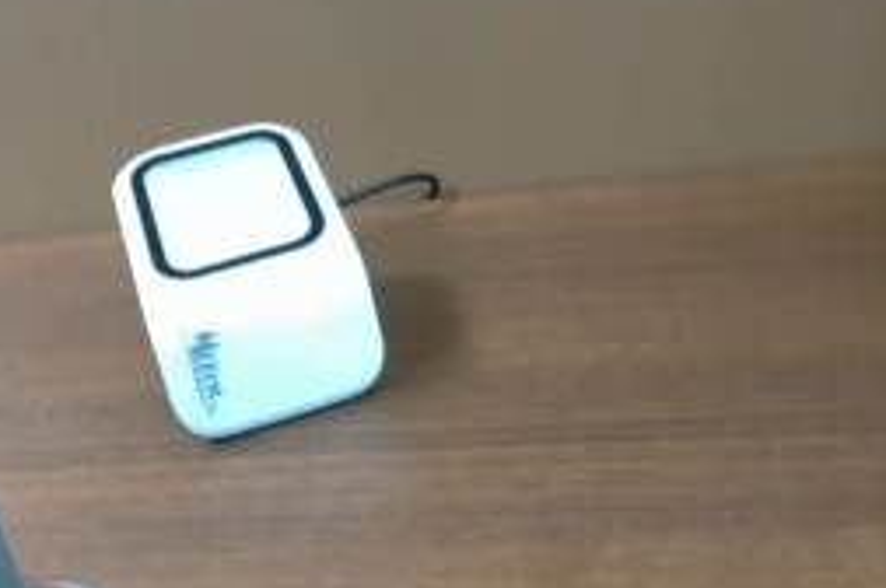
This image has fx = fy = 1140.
### Could a parallel gripper set to 0.068 meters close around the white scanner at [250, 278]?
Options: Yes | No
No

### Depth to the white scanner at [250, 278], please.
Options: 0.92 meters | 0.45 meters
0.45 meters

